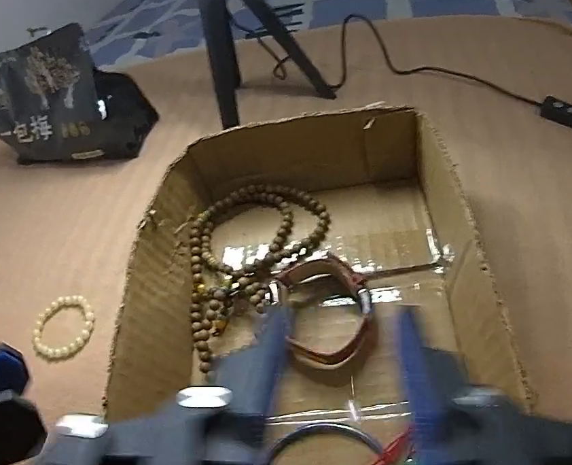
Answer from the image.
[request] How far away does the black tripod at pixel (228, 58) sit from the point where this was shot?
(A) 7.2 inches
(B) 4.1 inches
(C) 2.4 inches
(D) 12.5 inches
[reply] (D) 12.5 inches
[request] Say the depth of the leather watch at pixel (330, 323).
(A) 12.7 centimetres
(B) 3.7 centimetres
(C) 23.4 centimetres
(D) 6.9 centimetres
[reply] (C) 23.4 centimetres
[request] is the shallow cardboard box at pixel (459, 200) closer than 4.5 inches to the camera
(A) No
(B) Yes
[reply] (A) No
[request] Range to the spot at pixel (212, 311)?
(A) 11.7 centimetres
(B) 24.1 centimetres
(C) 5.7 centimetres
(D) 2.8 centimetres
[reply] (B) 24.1 centimetres
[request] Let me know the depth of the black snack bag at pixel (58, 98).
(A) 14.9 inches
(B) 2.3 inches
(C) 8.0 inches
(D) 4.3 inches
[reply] (A) 14.9 inches
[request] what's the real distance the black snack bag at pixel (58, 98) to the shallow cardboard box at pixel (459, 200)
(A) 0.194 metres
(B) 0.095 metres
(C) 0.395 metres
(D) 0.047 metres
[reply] (C) 0.395 metres
